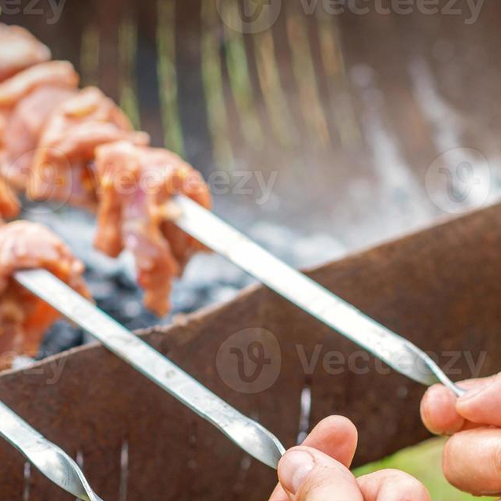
How far does the grilled meat piece at [146, 214] lie from the point of view of this shot, in m?
=> That's 0.635 meters.
Give the depth of the spot at [442, 6] relative to the camera. (in m)
=> 0.920 meters, roughly.
Camera-wise, the spot at [263, 1] or the spot at [370, 439], which is closer?
=> Going with the spot at [370, 439].
How far away from the viewer does the spot at [152, 295] sit, in m?
=> It's 0.657 meters away.
Not the pixel distance, the real one: how far is the grilled meat piece at [146, 214] from the spot at [152, 295], in m?
=> The distance is about 0.042 meters.
Work out how far the spot at [370, 439] is from the spot at [442, 6]. (in m)
=> Around 0.408 meters.
